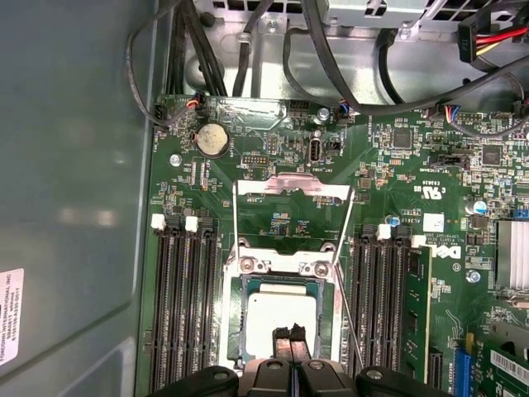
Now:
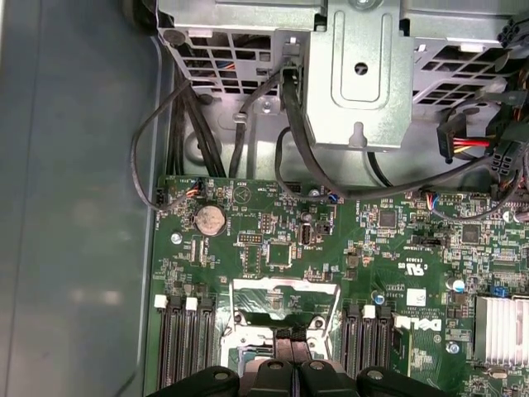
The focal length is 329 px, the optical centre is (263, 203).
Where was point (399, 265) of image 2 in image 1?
[415, 188]
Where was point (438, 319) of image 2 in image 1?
[457, 246]
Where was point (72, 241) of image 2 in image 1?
[58, 109]
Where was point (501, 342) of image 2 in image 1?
[526, 270]
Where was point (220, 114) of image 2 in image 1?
[223, 37]
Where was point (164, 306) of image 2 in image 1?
[161, 227]
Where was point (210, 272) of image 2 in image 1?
[211, 196]
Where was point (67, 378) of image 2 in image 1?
[51, 263]
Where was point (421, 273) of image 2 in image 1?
[439, 197]
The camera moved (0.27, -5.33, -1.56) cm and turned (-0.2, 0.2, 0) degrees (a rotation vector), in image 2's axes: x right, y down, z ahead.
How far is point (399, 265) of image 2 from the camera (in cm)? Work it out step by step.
Same point in image 1: (415, 188)
Lens distortion: small
With the camera's turn undone = (415, 188) rotated by (0.2, -0.2, 0) degrees = (414, 187)
Disparity in y = 187 − 265 = -78 px
Pixels from centre = 187 − 203 = -16 px
Depth = (focal length × move down − pixels from centre × move ahead) / disparity = (329 × (-5.33) − (-16) × (-1.56)) / (-78) = (-1753.57 − 24.96) / (-78) = -1778.53 / (-78) = 22.8 cm
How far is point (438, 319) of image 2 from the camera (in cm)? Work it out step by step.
Same point in image 1: (457, 246)
Lens distortion: small
With the camera's turn undone = (457, 246) rotated by (0.2, -0.2, 0) degrees = (455, 245)
Disparity in y = 245 − 319 = -74 px
Pixels from centre = 245 − 203 = 42 px
Depth = (focal length × move down − pixels from centre × move ahead) / disparity = (329 × (-5.33) − 42 × (-1.56)) / (-74) = (-1753.57 − (-65.52)) / (-74) = -1688.05 / (-74) = 22.8 cm
